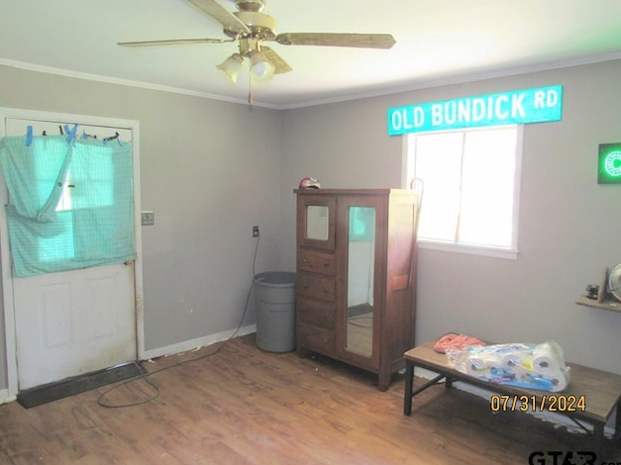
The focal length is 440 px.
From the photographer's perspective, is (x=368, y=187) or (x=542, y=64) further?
(x=368, y=187)

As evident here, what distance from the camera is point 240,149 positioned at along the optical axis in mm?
4277

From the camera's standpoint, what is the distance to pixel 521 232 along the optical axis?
2.99 m

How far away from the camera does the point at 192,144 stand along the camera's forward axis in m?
3.92

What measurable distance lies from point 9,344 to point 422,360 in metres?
2.84

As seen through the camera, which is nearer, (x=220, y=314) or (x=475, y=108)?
(x=475, y=108)

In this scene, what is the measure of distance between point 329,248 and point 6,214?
7.56 ft

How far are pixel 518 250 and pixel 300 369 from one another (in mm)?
1921

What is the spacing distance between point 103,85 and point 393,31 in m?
2.30

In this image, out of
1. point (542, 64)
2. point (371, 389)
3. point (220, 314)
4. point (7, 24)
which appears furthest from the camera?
point (220, 314)

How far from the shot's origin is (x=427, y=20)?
211 centimetres

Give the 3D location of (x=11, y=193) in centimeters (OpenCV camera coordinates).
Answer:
(-202, -26, 296)

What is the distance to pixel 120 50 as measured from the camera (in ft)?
8.77

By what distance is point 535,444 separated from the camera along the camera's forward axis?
8.59 feet

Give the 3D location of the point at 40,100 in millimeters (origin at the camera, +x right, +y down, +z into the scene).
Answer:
(-1899, -928, 3084)

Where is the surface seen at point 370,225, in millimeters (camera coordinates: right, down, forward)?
(450, -55, 3278)

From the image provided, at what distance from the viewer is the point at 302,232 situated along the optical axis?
3.74 meters

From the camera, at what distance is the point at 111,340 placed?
3586mm

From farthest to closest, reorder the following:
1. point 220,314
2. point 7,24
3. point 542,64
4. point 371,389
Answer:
1. point 220,314
2. point 371,389
3. point 542,64
4. point 7,24

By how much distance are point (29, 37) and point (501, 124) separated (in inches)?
116

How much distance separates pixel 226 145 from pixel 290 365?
2096 mm

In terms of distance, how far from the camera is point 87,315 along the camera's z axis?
3.43 metres
